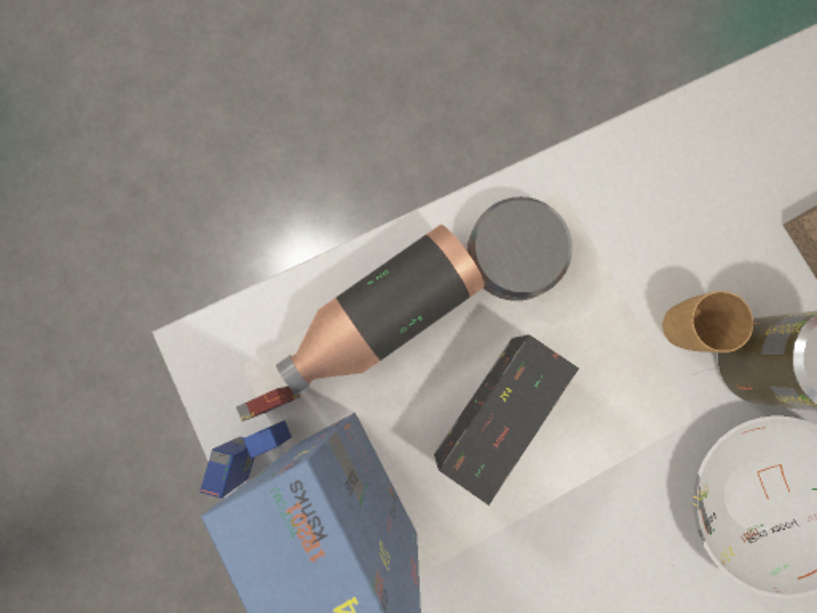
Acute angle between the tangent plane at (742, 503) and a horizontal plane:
0°
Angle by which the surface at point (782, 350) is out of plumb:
0°
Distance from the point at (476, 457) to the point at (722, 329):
23.9 centimetres
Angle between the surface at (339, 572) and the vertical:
90°
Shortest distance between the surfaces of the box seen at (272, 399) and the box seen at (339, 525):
3.3 centimetres
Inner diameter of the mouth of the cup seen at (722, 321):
4.5 centimetres
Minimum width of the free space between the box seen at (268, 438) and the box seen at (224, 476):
0.5 centimetres
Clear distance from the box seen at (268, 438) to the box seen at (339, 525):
0.7 centimetres
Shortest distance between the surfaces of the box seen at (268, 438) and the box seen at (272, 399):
1.2 centimetres
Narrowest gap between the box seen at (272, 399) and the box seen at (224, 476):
2.4 centimetres
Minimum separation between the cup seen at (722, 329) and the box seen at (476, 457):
9.6 centimetres
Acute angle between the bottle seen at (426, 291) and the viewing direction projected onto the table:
55°
